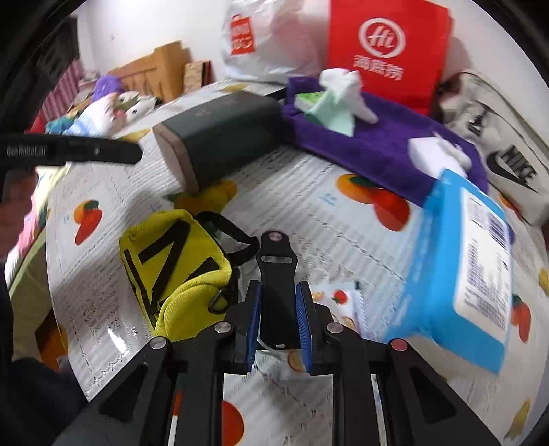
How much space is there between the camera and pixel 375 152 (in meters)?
0.182

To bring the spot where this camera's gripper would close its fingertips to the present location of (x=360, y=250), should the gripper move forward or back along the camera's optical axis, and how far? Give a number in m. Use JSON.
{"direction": "forward", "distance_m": 0.034}

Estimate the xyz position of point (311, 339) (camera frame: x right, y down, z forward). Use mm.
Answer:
(12, 41, 73)

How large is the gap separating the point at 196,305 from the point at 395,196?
207 mm

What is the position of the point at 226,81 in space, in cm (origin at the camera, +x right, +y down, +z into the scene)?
(-13.6, -39.5, 43.3)

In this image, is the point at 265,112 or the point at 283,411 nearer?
the point at 283,411

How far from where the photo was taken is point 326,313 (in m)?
0.089

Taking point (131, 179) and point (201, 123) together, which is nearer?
point (201, 123)

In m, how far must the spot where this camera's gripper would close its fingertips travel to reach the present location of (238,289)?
0.031

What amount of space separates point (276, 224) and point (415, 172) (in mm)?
146

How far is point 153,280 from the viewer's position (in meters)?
0.136

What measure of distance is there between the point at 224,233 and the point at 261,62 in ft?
1.298

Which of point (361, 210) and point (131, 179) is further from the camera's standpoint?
point (131, 179)

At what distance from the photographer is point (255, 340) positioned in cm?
8.2

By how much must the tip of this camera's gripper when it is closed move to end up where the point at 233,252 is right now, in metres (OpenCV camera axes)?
(-0.037, -0.022, 0.033)

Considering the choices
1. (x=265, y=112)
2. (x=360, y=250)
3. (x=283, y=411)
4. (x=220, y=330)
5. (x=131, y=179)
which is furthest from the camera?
(x=131, y=179)

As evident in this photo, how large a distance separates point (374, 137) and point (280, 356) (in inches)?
11.39

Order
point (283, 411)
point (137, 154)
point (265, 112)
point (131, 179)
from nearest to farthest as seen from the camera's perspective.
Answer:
point (283, 411), point (137, 154), point (265, 112), point (131, 179)

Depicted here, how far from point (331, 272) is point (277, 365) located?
0.254ft

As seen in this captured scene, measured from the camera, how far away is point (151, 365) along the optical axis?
0.167ft

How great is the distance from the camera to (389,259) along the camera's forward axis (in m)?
0.158

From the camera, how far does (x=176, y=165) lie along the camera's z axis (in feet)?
0.565

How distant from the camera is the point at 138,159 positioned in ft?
0.419

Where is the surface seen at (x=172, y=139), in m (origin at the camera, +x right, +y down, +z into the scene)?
(-0.092, -0.081, 0.152)

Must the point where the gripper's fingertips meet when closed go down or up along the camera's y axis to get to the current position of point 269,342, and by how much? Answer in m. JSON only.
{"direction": "down", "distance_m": 0.025}

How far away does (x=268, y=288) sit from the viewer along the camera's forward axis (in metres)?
0.126

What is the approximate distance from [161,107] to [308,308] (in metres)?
0.499
